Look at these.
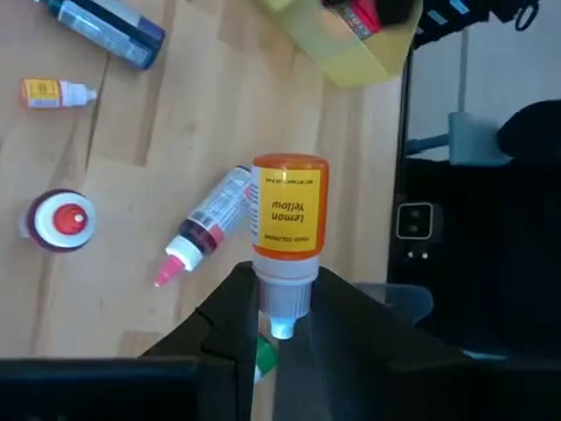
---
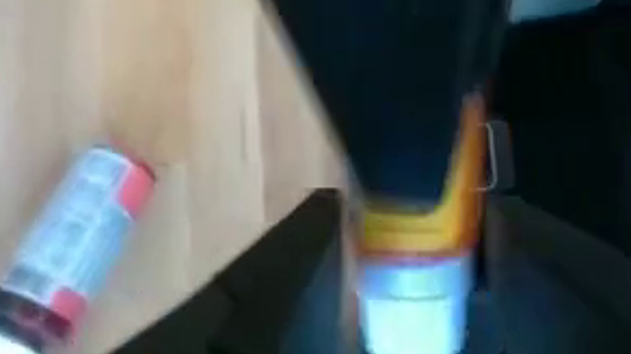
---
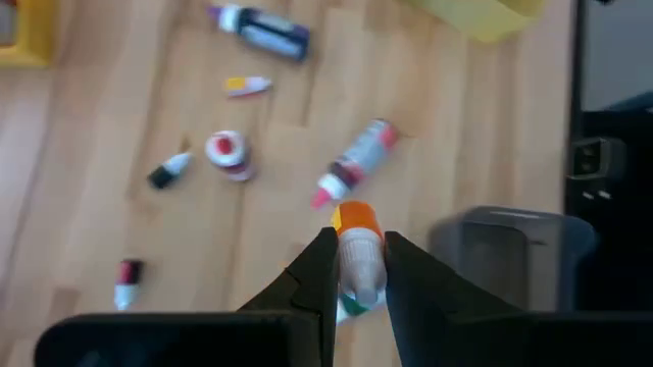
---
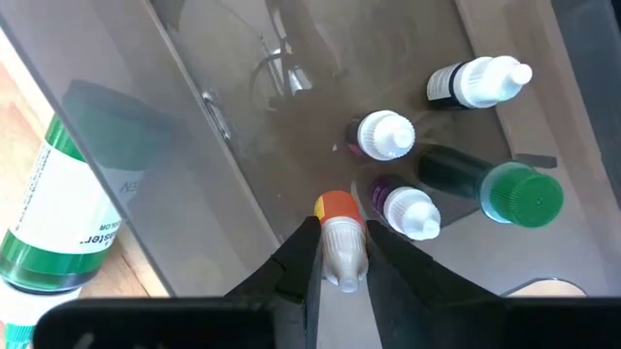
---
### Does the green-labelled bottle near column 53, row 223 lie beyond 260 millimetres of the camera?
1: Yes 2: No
2: No

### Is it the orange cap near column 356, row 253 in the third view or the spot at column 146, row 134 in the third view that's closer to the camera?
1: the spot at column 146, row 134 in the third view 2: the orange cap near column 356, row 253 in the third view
2: the orange cap near column 356, row 253 in the third view

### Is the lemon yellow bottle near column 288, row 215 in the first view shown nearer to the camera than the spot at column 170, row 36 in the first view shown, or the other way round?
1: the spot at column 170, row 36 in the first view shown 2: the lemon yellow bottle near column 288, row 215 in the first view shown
2: the lemon yellow bottle near column 288, row 215 in the first view shown

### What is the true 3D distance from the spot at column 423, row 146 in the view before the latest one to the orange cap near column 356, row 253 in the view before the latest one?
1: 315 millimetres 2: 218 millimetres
1: 315 millimetres

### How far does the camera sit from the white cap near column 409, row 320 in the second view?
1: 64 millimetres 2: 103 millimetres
2: 103 millimetres

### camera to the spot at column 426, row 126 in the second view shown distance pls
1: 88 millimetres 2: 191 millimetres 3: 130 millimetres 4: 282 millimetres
1: 88 millimetres

